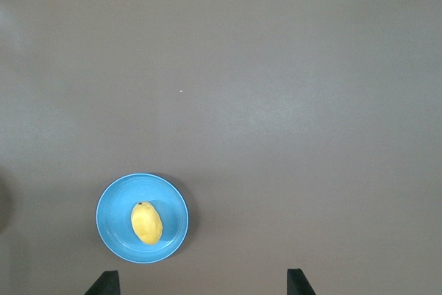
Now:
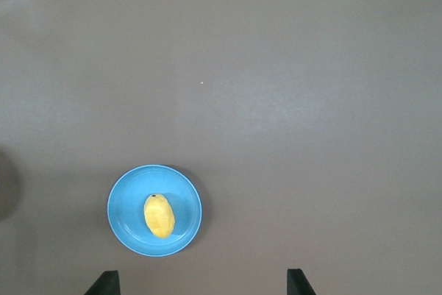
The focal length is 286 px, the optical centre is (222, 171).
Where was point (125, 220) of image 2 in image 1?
[114, 229]
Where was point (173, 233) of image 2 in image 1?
[162, 239]
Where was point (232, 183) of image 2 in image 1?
[216, 187]
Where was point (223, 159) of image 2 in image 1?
[206, 164]
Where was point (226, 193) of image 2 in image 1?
[212, 197]
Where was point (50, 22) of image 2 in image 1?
[31, 42]
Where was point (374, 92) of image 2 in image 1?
[350, 90]
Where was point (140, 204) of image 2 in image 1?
[128, 212]
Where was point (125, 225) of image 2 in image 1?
[114, 234]
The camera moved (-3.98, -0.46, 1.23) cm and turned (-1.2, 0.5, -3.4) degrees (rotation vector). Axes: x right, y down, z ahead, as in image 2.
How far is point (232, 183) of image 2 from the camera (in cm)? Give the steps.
Match in image 1: (216, 187)
Lens distortion: small
Corrected for the turn = (216, 187) rotated by (1.2, -0.5, 3.4) degrees = (213, 181)
Disparity in x = 213 − 232 = -19 px
Pixels from centre = 213 − 222 = -9 px
Depth = (focal length × move right − pixels from centre × move ahead) / disparity = (286 × (-3.98) − (-9) × 1.23) / (-19) = (-1138.28 − (-11.07)) / (-19) = -1127.21 / (-19) = 59.3 cm
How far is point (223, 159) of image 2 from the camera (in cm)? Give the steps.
Match in image 1: (206, 164)
Lens distortion: small
Corrected for the turn = (206, 164) rotated by (1.2, -0.5, 3.4) degrees = (204, 157)
Disparity in x = 204 − 223 = -19 px
Pixels from centre = 204 − 222 = -18 px
Depth = (focal length × move right − pixels from centre × move ahead) / disparity = (286 × (-3.98) − (-18) × 1.23) / (-19) = (-1138.28 − (-22.14)) / (-19) = -1116.14 / (-19) = 58.7 cm
